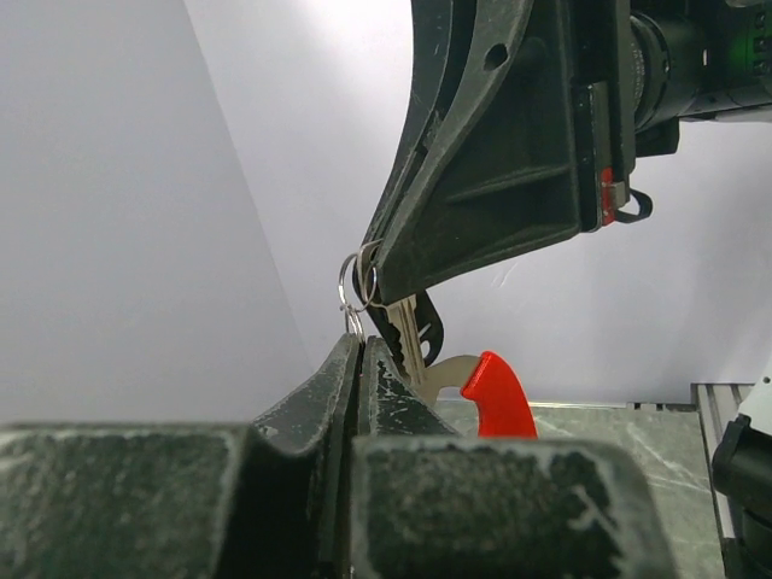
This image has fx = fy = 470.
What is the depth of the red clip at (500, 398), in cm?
18.6
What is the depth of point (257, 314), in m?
0.92
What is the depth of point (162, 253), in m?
0.75
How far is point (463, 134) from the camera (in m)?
0.14
